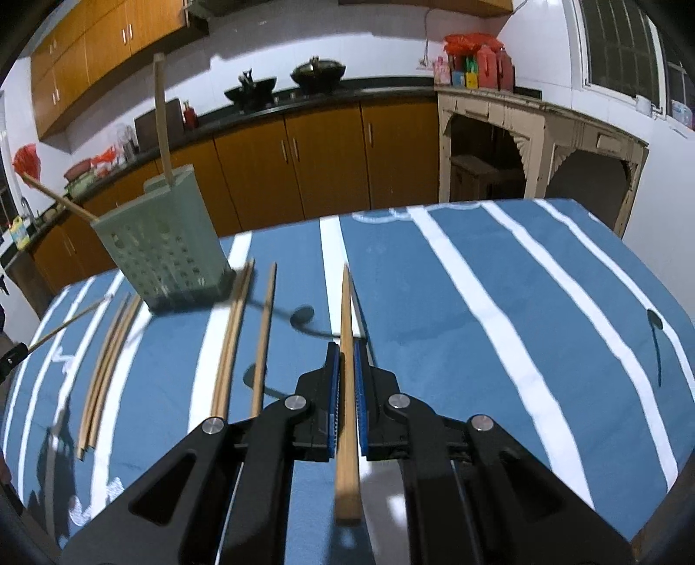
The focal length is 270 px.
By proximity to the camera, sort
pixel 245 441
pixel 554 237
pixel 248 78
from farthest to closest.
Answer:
1. pixel 248 78
2. pixel 554 237
3. pixel 245 441

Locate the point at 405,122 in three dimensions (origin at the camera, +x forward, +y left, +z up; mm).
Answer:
(1188, -300, 827)

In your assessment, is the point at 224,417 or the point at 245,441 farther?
the point at 224,417

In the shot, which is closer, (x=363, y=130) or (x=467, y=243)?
(x=467, y=243)

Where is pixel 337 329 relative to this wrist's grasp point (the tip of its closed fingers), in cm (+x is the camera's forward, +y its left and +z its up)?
(11.0, 1.0, -0.6)

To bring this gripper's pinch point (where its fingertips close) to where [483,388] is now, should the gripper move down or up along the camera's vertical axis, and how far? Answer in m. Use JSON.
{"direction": "down", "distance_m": 0.044}

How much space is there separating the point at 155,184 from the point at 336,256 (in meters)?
0.24

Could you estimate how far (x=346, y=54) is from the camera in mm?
1315

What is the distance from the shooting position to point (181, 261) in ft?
0.79

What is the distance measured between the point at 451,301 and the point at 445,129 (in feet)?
4.08

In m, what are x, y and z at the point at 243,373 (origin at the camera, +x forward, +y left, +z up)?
(0.211, 0.090, -0.079)

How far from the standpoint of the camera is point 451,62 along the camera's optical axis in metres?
1.29

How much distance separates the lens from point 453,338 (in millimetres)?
214

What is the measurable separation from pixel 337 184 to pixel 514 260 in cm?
125.0

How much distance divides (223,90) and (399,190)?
1.40m

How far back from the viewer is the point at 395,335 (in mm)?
226

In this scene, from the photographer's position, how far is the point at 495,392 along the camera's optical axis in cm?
16.9

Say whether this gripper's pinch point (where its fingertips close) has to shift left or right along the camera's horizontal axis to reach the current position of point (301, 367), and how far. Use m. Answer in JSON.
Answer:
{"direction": "left", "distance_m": 0.039}

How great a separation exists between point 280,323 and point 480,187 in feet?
3.52

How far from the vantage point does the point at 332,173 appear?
4.416 feet

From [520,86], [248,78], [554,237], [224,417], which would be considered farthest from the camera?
[520,86]

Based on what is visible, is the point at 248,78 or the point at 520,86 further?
the point at 520,86

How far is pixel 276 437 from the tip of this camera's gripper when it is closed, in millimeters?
72

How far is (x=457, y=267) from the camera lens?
0.928 feet

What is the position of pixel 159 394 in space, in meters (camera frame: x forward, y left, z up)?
(0.193, 0.180, -0.107)

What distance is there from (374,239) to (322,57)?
1.74 m

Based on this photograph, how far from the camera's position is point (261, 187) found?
4.402ft
